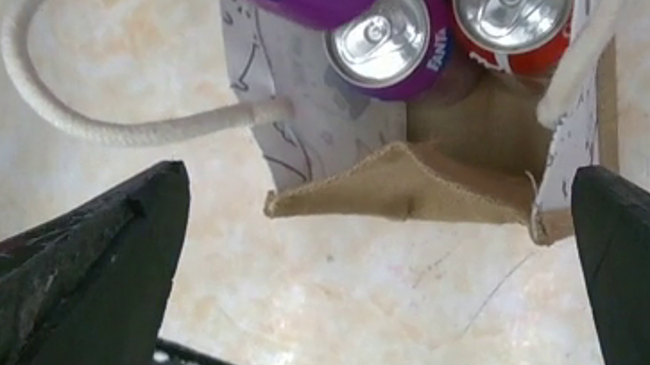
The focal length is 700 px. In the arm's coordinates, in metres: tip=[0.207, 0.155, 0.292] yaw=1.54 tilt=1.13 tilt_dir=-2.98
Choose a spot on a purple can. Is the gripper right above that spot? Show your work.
Purple can: at (382, 36)
Spot straight below the gripper: (513, 208)
Error right in the image ≈ -0.067 m
Error up in the image ≈ 0.083 m
Image right, in the arm's axes = (cos(yaw), sin(yaw)) = (cos(1.54), sin(1.54)) = (0.031, 1.000)
Image up, in the arm's axes = (-sin(yaw), cos(yaw)) = (-1.000, 0.031)
Move = error right × image right + error up × image up = -0.067 × (0.031, 1.000) + 0.083 × (-1.000, 0.031) = (-0.085, -0.064) m
Target = tip + move = (0.207, 0.155) + (-0.085, -0.064) = (0.122, 0.091) m
Length of the move = √((-0.085)² + (-0.064)²) = 0.106 m
Lined up (within 0.02 m)? 0.106 ≥ 0.02, so no
